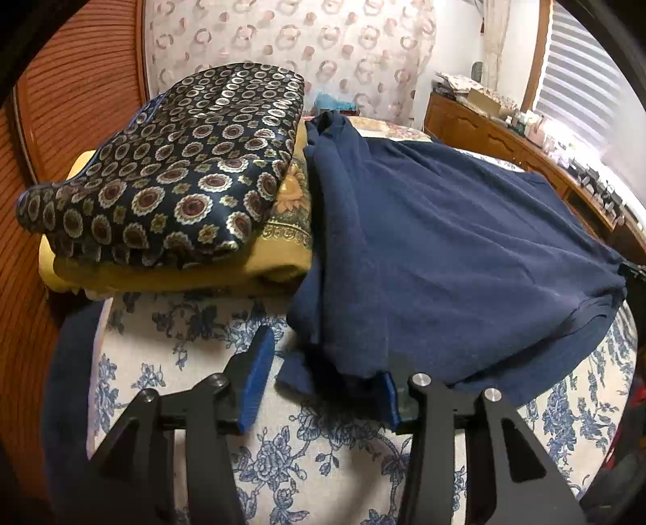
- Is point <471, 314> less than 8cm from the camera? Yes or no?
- No.
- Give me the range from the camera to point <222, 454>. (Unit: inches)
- 2in.
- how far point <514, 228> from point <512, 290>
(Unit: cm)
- 11cm.
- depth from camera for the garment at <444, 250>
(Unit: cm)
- 17cm.
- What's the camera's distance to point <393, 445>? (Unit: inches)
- 4in.
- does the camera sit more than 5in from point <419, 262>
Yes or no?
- Yes.
